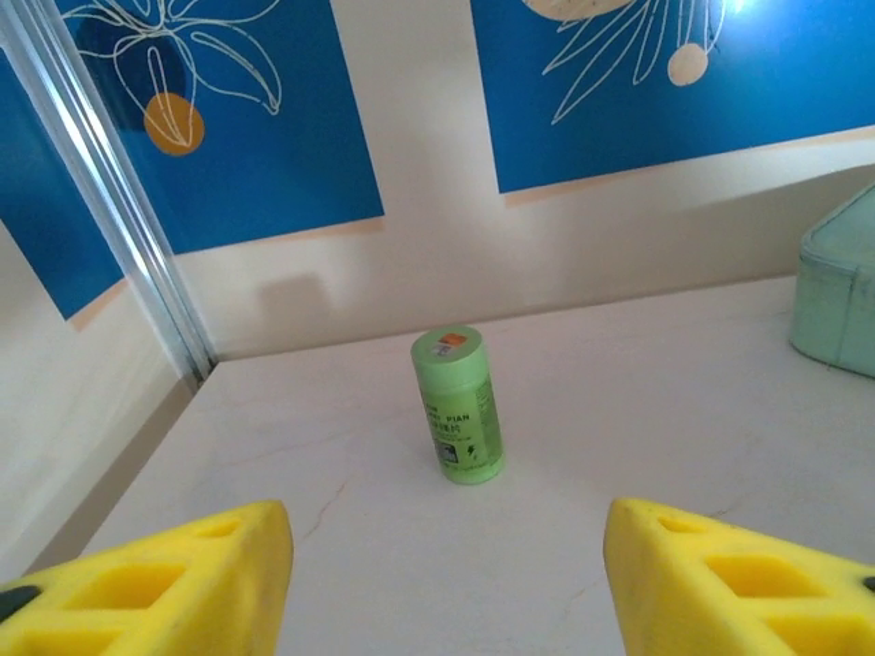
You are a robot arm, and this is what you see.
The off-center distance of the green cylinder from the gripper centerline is 1.0 centimeters right.
